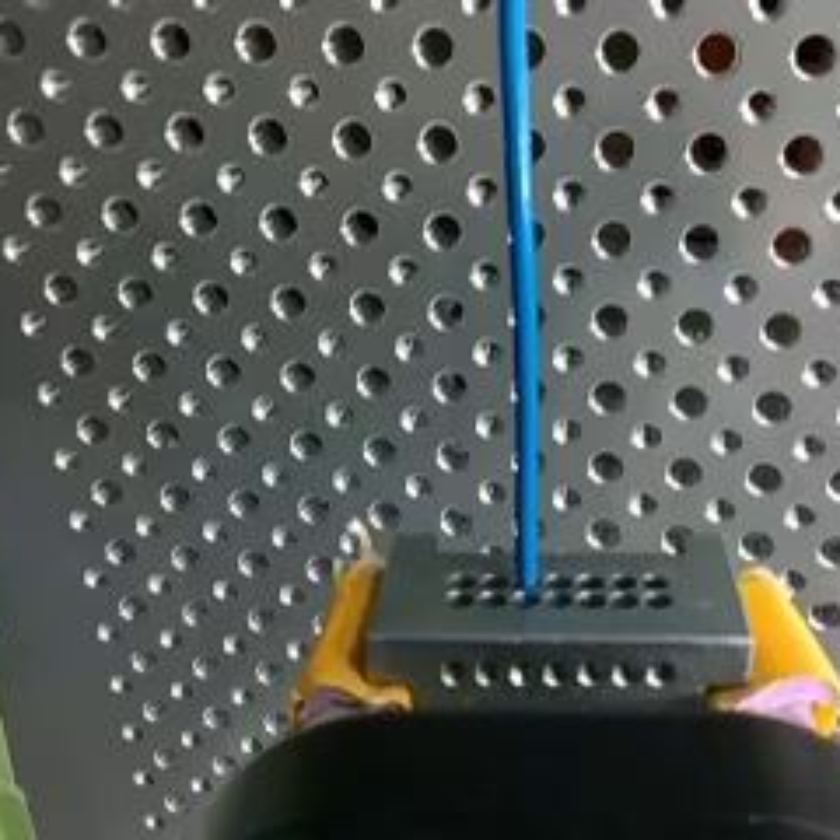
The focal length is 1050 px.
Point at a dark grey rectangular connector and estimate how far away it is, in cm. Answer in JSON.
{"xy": [628, 635], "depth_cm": 11.0}
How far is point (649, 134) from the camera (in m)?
0.231
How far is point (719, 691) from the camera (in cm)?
11.3
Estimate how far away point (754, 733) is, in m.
0.082
